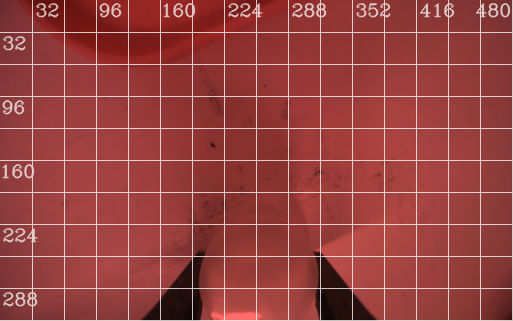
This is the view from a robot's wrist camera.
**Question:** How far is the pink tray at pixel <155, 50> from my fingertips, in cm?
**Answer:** 10.0 cm.

